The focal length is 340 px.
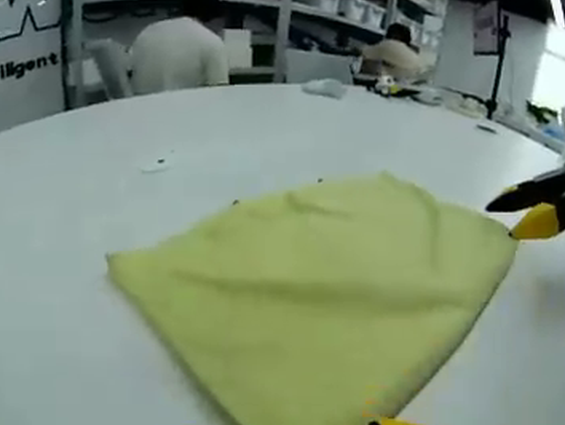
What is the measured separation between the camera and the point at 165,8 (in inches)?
89.09

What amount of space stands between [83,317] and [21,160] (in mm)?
431

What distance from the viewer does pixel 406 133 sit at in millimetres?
745

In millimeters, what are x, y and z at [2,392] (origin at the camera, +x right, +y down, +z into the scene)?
(-162, 93, 123)

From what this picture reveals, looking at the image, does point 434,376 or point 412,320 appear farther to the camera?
point 412,320

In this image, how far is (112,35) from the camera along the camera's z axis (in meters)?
2.063

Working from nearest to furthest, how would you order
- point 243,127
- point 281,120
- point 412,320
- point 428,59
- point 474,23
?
point 412,320, point 243,127, point 281,120, point 474,23, point 428,59

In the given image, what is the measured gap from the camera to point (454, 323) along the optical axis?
213 mm

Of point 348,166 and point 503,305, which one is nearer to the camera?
point 503,305

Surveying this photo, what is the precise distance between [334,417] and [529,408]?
0.455 feet

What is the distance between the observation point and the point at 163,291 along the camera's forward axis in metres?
0.209

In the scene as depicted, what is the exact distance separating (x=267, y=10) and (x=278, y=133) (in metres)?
2.730

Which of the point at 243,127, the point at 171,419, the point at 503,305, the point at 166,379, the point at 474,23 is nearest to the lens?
the point at 171,419

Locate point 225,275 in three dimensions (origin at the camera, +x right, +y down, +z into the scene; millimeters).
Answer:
(-39, 43, 229)

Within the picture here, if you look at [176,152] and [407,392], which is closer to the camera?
[407,392]

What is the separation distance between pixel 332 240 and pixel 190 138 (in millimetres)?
334

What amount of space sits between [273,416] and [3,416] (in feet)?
0.500

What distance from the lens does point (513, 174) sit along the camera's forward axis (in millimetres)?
634

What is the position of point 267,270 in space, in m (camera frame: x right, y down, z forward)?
(-0.011, 0.041, 0.239)

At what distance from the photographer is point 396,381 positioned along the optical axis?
16.7cm

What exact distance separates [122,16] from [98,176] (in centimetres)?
242.7

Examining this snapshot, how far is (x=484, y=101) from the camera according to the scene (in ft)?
6.040

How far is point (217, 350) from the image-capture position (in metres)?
0.172
